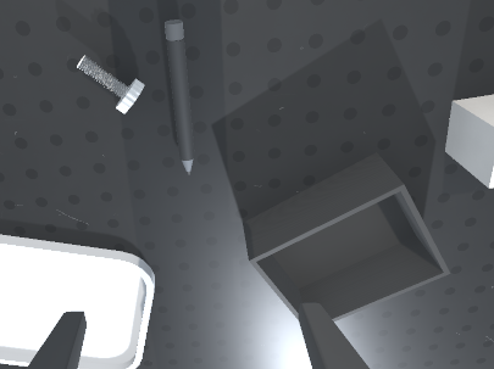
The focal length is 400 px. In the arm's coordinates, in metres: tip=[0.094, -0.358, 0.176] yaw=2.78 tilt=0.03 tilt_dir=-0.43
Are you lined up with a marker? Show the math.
Marker: at (179, 90)
Spot straight below the gripper: (194, 90)
Gap right in the image: about -0.012 m
Gap up in the image: about 0.005 m
Image right, in the arm's axes = (cos(yaw), sin(yaw)) = (cos(2.78), sin(2.78)) = (-0.935, 0.354)
Image up, in the arm's axes = (-sin(yaw), cos(yaw)) = (-0.354, -0.935)
Move = gap right * image right + gap up * image up = -0.012 * (-0.935, 0.354) + 0.005 * (-0.354, -0.935) = (0.009, -0.009) m
Target = tip + move = (0.094, -0.358) + (0.009, -0.009) = (0.103, -0.367) m
Length of the move = sqrt(0.009^2 + (-0.009)^2) = 0.013 m
Lined up (within 0.02 m)? 0.013 < 0.02, so yes
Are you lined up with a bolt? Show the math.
Bolt: at (114, 84)
Spot straight below the gripper: (194, 90)
Gap right in the image: about -0.063 m
Gap up in the image: about 0.012 m
Image right, in the arm's axes = (cos(yaw), sin(yaw)) = (cos(2.78), sin(2.78)) = (-0.935, 0.354)
Image up, in the arm's axes = (-sin(yaw), cos(yaw)) = (-0.354, -0.935)
Move = gap right * image right + gap up * image up = -0.063 * (-0.935, 0.354) + 0.012 * (-0.354, -0.935) = (0.055, -0.034) m
Target = tip + move = (0.094, -0.358) + (0.055, -0.034) = (0.149, -0.392) m
Length of the move = sqrt(0.055^2 + (-0.034)^2) = 0.065 m
Lined up (within 0.02 m)? 0.065 >= 0.02, so no
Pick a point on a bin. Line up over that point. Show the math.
Bin: at (347, 249)
Spot straight below the gripper: (194, 90)
Gap right in the image: about 0.155 m
Gap up in the image: about -0.172 m
Image right, in the arm's axes = (cos(yaw), sin(yaw)) = (cos(2.78), sin(2.78)) = (-0.935, 0.354)
Image up, in the arm's axes = (-sin(yaw), cos(yaw)) = (-0.354, -0.935)
Move = gap right * image right + gap up * image up = 0.155 * (-0.935, 0.354) + (-0.172) * (-0.354, -0.935) = (-0.084, 0.216) m
Target = tip + move = (0.094, -0.358) + (-0.084, 0.216) = (0.010, -0.142) m
Length of the move = sqrt((-0.084)^2 + 0.216^2) = 0.232 m
Lined up before the move (within 0.02 m)? 0.232 >= 0.02, so no
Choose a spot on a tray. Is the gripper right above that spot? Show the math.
Tray: at (48, 285)
Spot straight below the gripper: (194, 90)
Gap right in the image: about -0.166 m
Gap up in the image: about -0.222 m
Image right, in the arm's axes = (cos(yaw), sin(yaw)) = (cos(2.78), sin(2.78)) = (-0.935, 0.354)
Image up, in the arm's axes = (-sin(yaw), cos(yaw)) = (-0.354, -0.935)
Move = gap right * image right + gap up * image up = -0.166 * (-0.935, 0.354) + (-0.222) * (-0.354, -0.935) = (0.234, 0.149) m
Target = tip + move = (0.094, -0.358) + (0.234, 0.149) = (0.328, -0.209) m
Length of the move = sqrt(0.234^2 + 0.149^2) = 0.277 m
Lined up (within 0.02 m)? 0.277 >= 0.02, so no
